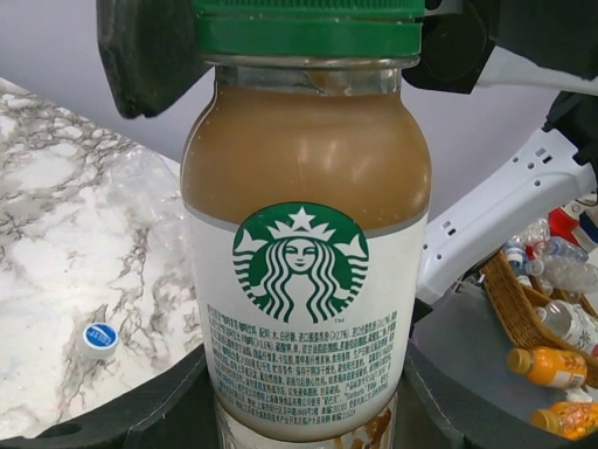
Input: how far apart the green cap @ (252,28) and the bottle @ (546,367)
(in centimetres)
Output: 77.9 centimetres
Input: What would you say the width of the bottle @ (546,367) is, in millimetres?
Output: 62 millimetres
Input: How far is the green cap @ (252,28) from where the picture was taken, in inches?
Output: 2.8 inches
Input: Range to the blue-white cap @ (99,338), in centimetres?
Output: 40.1 centimetres
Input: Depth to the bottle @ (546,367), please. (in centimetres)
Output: 73.9 centimetres
